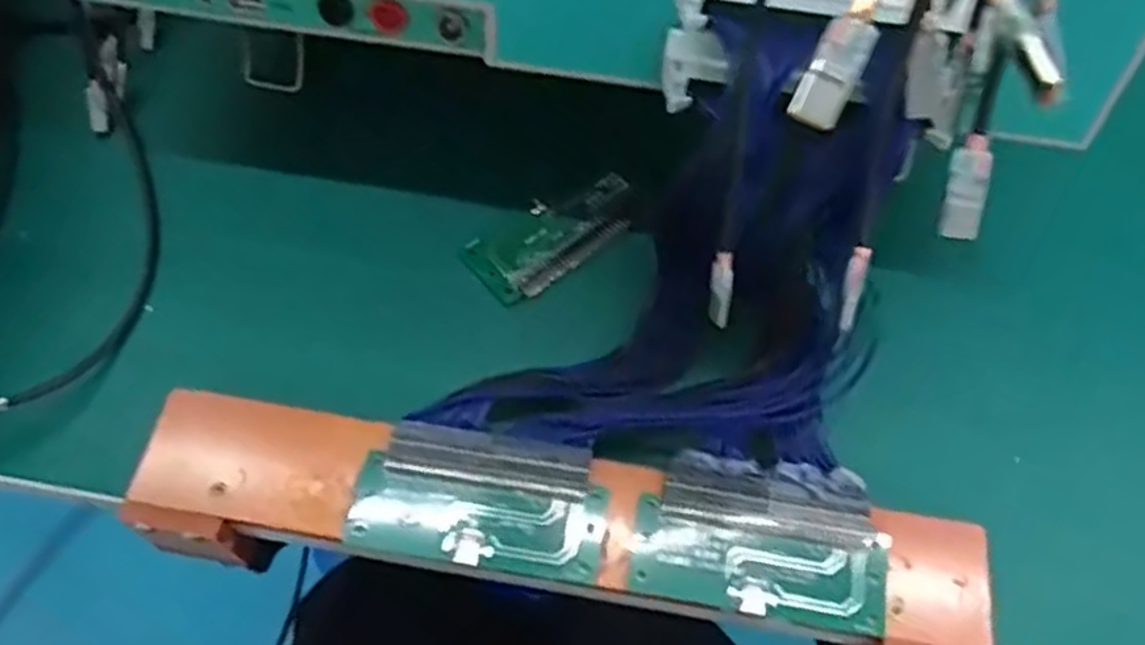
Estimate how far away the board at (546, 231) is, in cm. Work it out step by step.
Opposite edges: (481, 283), (631, 186)
Physical size ~ 8.5 cm
Size in the image = sqrt((631 - 481)**2 + (283 - 186)**2) = 179 px
Focal length ~ 860 px
Distance = focal length * physical size / size in the image = 860 * 8.5 / 179 = 40.8 cm
